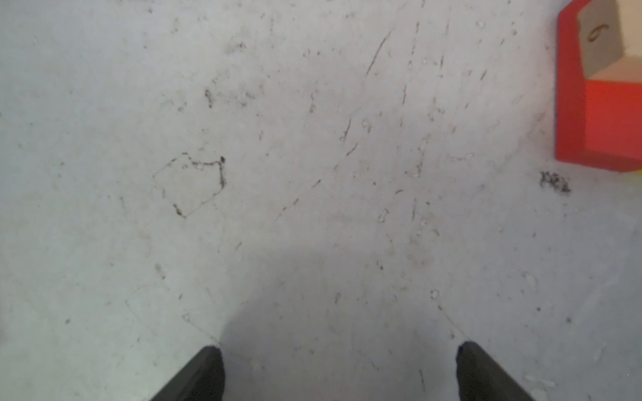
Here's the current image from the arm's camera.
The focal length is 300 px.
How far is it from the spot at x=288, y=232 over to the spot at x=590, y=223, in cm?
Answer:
11.4 cm
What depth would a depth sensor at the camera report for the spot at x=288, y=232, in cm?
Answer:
10.8 cm
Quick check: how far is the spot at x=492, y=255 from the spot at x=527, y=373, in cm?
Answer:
3.9 cm
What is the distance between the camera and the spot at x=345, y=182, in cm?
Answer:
11.0 cm
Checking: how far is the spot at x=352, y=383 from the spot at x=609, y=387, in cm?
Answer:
9.1 cm
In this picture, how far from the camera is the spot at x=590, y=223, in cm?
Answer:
10.8 cm
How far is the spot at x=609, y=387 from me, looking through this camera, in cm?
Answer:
10.2 cm
